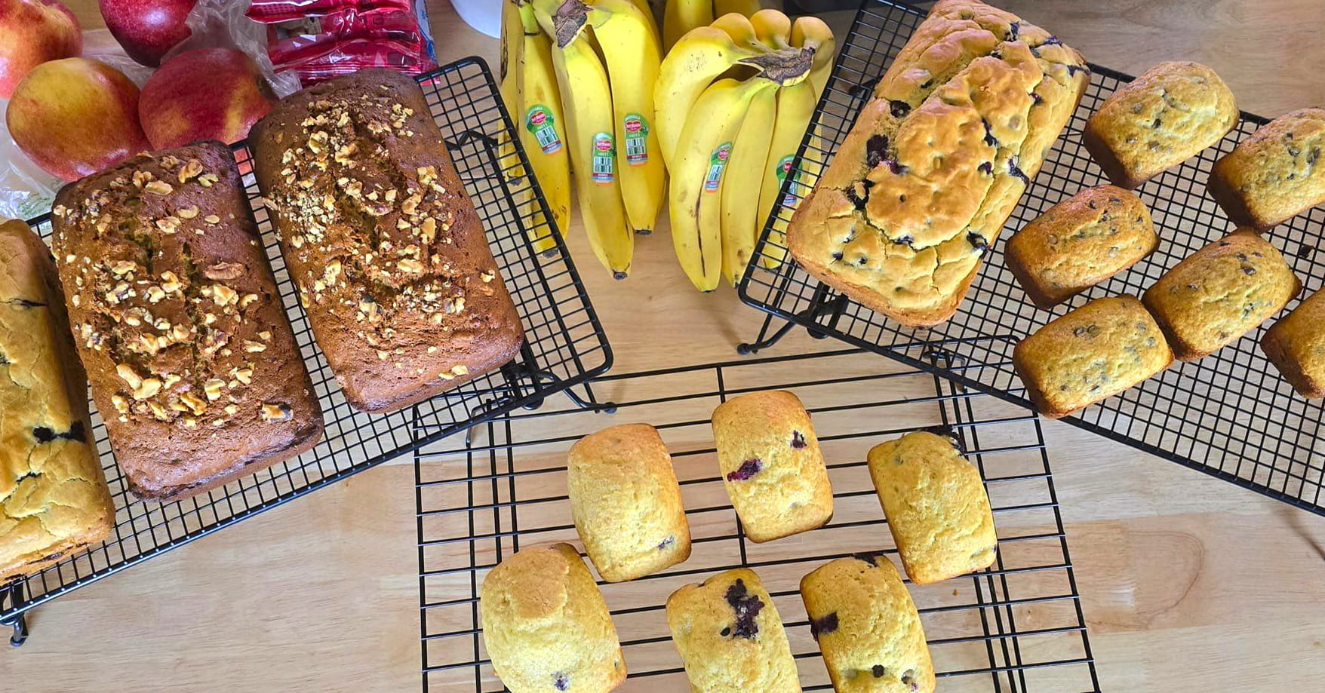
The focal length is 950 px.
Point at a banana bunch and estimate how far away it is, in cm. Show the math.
Pixel: (736, 130)
Edges: (696, 286), (767, 10)
Apparent size = sqrt((767 - 696)^2 + (286 - 10)^2) = 285 px
True size ≈ 18.9 cm
Distance from the camera = focal length * true size / apparent size = 950 * 18.9 / 285 = 63.0 cm
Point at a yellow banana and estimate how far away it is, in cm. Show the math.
Pixel: (708, 175)
Edges: (692, 281), (727, 80)
Apparent size = sqrt((727 - 692)^2 + (281 - 80)^2) = 204 px
True size ≈ 13.7 cm
Distance from the camera = focal length * true size / apparent size = 950 * 13.7 / 204 = 63.8 cm
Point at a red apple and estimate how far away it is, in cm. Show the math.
Pixel: (203, 98)
Edges: (139, 114), (265, 81)
Apparent size = sqrt((265 - 139)^2 + (114 - 81)^2) = 130 px
True size ≈ 8.4 cm
Distance from the camera = focal length * true size / apparent size = 950 * 8.4 / 130 = 61.4 cm
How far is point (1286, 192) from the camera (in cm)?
54.6
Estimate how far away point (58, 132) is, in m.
0.610
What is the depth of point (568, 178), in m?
0.680
